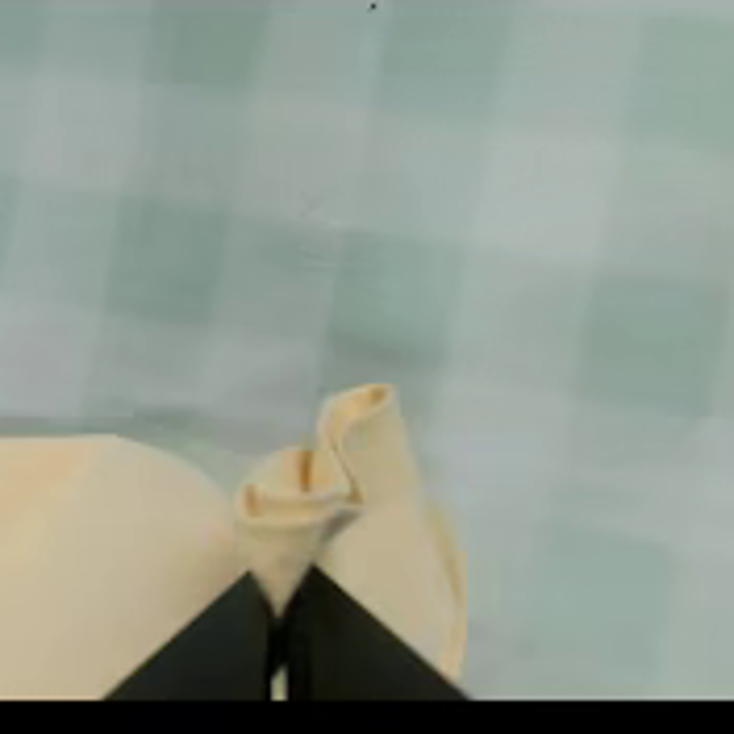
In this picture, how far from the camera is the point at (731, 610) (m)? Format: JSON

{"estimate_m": 0.302}

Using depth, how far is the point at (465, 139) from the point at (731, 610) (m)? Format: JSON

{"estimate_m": 0.170}

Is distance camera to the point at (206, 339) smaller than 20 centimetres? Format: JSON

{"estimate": false}

